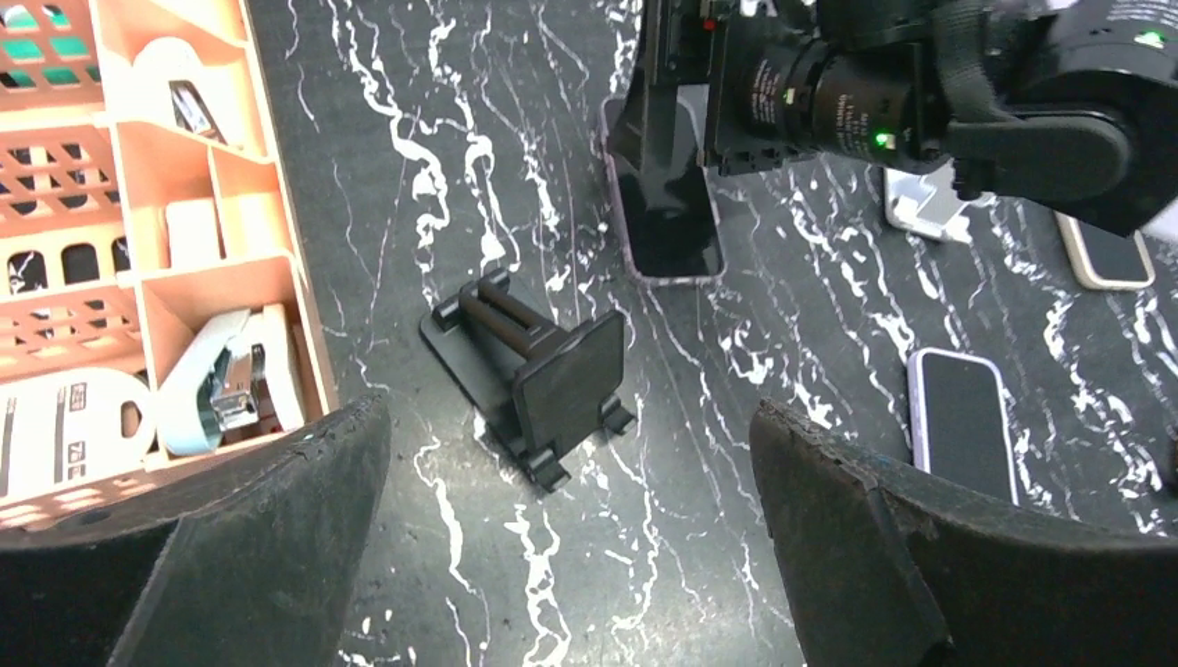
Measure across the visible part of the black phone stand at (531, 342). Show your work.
True span ≈ 11.1 cm
Edge pixels: (481, 280), (600, 428)
Span in pixels = √((600 − 481)² + (428 − 280)²) = 190 px
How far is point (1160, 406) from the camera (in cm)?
50.4
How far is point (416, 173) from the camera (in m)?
0.40
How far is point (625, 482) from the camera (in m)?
0.37
